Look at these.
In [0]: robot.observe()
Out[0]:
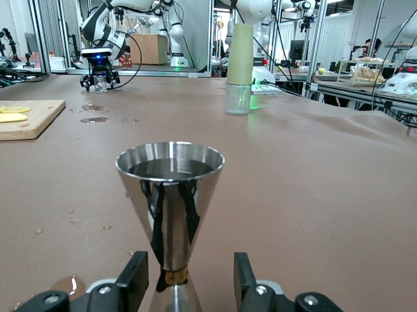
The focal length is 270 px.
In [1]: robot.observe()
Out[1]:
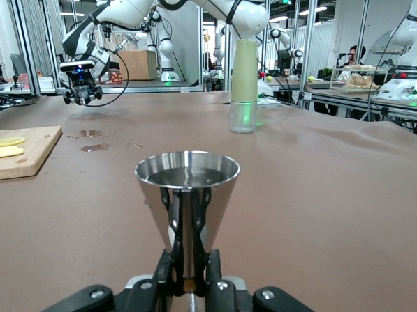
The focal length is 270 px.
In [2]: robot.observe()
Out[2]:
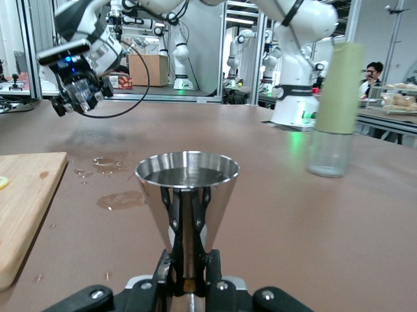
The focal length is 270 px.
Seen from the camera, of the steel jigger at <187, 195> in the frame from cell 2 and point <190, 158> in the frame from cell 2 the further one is point <190, 158> in the frame from cell 2.
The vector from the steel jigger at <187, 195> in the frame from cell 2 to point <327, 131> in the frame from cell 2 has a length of 0.456 meters.
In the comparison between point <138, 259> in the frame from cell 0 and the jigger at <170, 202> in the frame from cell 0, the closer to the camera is the jigger at <170, 202> in the frame from cell 0.
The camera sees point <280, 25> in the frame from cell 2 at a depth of 0.888 meters.
